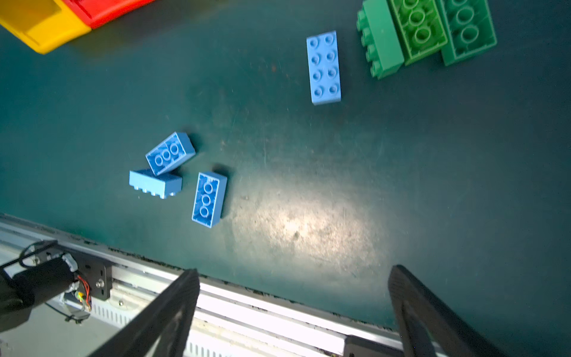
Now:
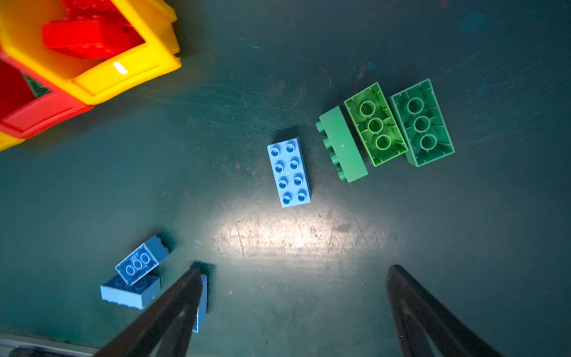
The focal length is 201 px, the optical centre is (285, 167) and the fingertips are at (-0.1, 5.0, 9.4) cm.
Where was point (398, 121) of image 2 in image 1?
[441, 12]
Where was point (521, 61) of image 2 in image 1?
out of view
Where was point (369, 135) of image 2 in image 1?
[409, 27]
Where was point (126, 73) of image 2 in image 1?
out of view
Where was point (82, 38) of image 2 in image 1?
out of view
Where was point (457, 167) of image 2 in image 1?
[496, 72]
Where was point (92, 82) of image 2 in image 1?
out of view
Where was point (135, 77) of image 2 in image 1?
out of view
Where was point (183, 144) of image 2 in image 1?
[225, 46]
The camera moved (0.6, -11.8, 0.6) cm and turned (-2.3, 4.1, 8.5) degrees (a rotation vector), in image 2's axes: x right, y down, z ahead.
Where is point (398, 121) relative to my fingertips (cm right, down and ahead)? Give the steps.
In image 1: (441, 12)
Lens distortion: small
Without the rotation = (441, 12) rotated by (2.3, -4.1, -8.5) degrees = (400, -14)
Parallax in y = -14 - 121 = -135 px
Pixels from centre = -14 - 167 = -181 px
Depth = (focal length * move down - pixels from centre * move ahead) / parallax = (201 * (-11.8) - (-181) * 0.6) / (-135) = (-2371.8 - (-108.6)) / (-135) = -2263.2 / (-135) = 16.8 cm
Right of the camera ≈ 9.5 cm
Down from the camera ≈ -3.5 cm
Offset = (right, down, depth) - fingertips = (9.5, -3.5, 16.8) - (-0.1, 5.0, 9.4) = (9.6, -8.5, 7.4) cm
If I closed now, would that point be between the fingertips? no
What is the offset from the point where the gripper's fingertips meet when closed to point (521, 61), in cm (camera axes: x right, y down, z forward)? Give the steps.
In image 1: out of view, so can't triangulate
Estimated depth ≈ 17.2 cm
Right of the camera ≈ 20.3 cm
Down from the camera ≈ -8.4 cm
Offset = (right, down, depth) - fingertips = (20.3, -8.4, 17.2) - (-0.1, 5.0, 9.4) = (20.4, -13.4, 7.8) cm
If I closed now, would that point be between the fingertips? no
